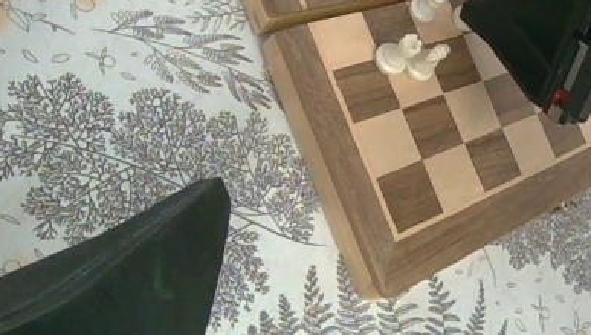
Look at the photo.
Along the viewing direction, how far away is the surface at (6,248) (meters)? 0.298
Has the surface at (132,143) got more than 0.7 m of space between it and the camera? no
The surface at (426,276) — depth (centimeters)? 33.4
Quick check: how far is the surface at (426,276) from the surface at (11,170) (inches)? 7.7
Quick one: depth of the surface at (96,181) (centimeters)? 31.5
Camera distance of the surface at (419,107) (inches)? 13.9
